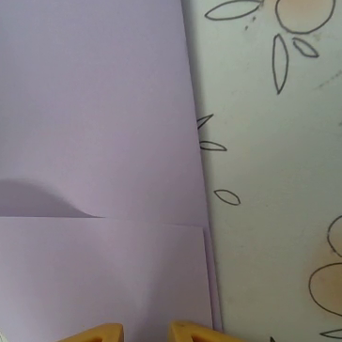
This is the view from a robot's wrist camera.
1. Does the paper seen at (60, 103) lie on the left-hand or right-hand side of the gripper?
left
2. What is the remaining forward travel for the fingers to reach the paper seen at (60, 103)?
approximately 0.035 m
